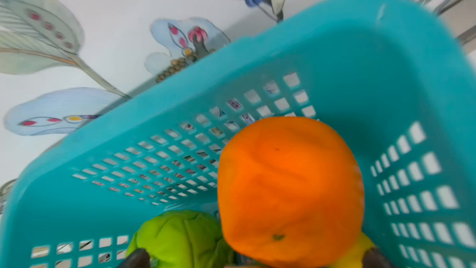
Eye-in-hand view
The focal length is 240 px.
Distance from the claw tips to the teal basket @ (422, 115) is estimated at 81 mm.
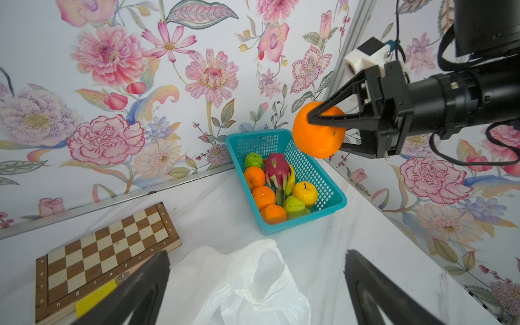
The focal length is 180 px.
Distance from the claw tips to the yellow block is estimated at 434 mm.
